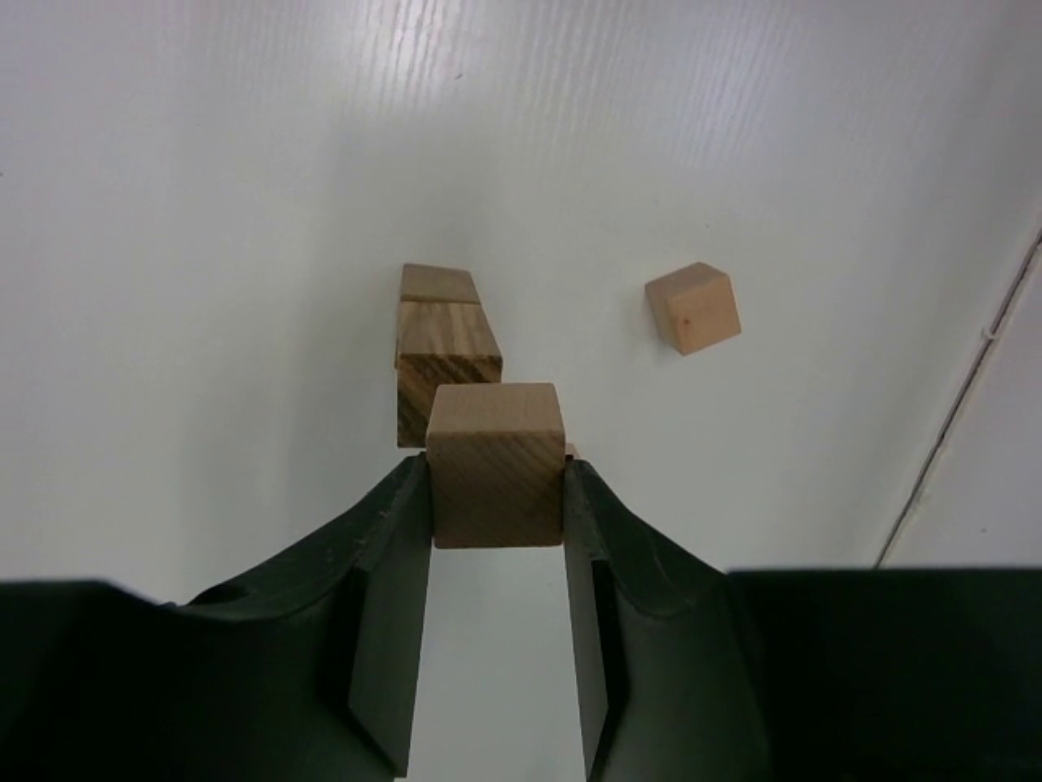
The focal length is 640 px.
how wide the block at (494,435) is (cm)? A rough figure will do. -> 3
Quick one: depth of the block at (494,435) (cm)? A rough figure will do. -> 14
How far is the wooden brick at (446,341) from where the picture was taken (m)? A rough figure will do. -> 0.19
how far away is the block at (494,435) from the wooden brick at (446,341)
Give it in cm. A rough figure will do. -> 6
